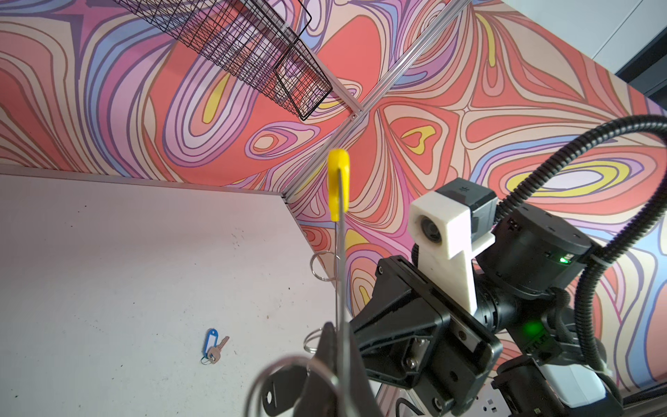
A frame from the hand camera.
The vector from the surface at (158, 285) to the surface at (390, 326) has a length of 47.3cm.
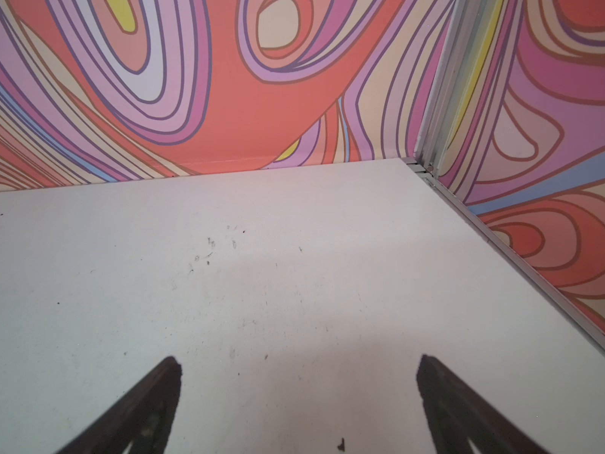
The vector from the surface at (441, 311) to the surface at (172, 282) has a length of 24.5cm.
